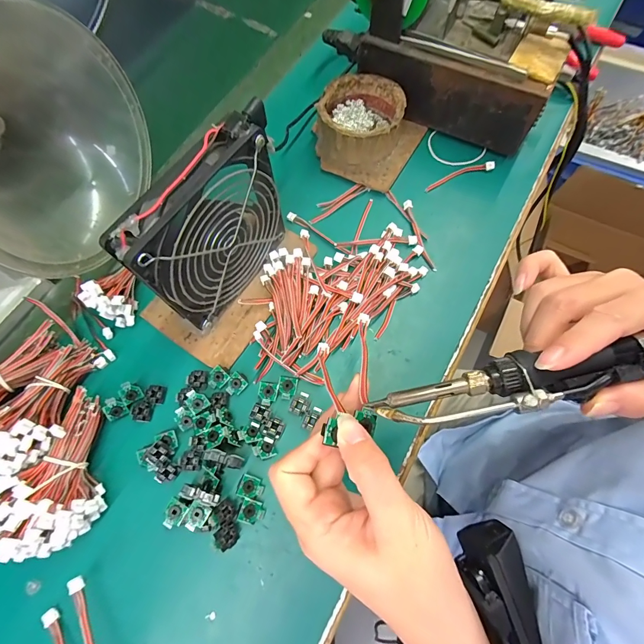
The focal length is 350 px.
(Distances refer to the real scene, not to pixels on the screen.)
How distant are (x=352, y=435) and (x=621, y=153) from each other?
40.91 inches

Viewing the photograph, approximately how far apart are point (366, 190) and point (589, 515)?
307 mm

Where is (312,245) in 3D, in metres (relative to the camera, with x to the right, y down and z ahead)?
(-0.009, -0.072, 0.328)

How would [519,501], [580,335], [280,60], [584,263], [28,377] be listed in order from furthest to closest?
[584,263] > [280,60] > [28,377] > [519,501] > [580,335]

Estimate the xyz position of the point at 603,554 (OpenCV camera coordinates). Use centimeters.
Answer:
(15.1, 12.4, 18.5)

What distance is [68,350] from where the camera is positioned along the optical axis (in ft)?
0.929

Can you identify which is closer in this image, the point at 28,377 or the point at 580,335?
the point at 580,335

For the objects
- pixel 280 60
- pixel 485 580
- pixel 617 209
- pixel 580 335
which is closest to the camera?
pixel 580 335

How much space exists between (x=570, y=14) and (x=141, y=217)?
36.7 cm

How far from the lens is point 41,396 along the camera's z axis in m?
0.258

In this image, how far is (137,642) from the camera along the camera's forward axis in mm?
235

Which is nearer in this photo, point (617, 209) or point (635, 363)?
point (635, 363)

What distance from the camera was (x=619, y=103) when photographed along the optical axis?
884 millimetres

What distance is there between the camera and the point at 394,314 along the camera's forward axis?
0.306 metres

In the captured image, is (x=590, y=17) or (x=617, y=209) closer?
(x=590, y=17)

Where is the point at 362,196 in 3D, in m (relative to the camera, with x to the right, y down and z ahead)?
(0.041, -0.126, 0.347)

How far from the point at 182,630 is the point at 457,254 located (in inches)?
14.32

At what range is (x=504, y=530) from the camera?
21.7 centimetres

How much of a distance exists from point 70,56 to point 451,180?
33.2 centimetres

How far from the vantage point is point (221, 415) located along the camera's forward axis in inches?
10.38

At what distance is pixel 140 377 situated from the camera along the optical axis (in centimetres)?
29.1

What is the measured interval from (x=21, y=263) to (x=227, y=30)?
16.00 inches

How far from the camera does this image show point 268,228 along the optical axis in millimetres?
292
